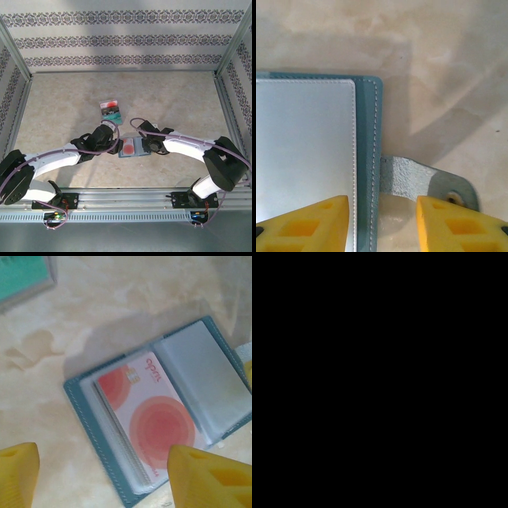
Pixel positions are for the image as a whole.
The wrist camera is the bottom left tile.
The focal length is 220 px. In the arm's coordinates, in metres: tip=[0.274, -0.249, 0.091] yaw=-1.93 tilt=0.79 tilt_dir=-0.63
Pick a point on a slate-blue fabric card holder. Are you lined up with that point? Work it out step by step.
Slate-blue fabric card holder: at (201, 378)
Going straight down, the gripper lands at: (76, 450)
Error right in the image ≈ 0.106 m
Error up in the image ≈ 0.059 m
Image right, in the arm's axes = (cos(yaw), sin(yaw)) = (cos(-1.93), sin(-1.93)) = (-0.352, -0.936)
Image up, in the arm's axes = (-sin(yaw), cos(yaw)) = (0.936, -0.352)
Move = error right × image right + error up × image up = 0.106 × (-0.352, -0.936) + 0.059 × (0.936, -0.352) = (0.018, -0.120) m
Target = tip + move = (0.274, -0.249) + (0.018, -0.120) = (0.292, -0.369) m
Distance to move = √(0.018² + (-0.120)²) = 0.121 m
Lined up (within 0.02 m)? 0.121 ≥ 0.02, so no
